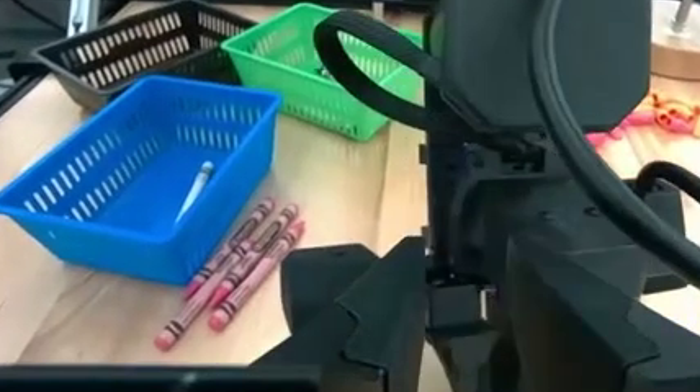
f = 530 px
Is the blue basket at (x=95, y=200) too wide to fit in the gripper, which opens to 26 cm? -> No
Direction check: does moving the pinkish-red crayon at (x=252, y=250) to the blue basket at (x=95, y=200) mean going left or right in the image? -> Left
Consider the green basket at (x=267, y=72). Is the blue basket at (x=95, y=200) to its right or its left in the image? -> Left
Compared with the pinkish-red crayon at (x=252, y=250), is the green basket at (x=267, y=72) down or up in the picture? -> Up
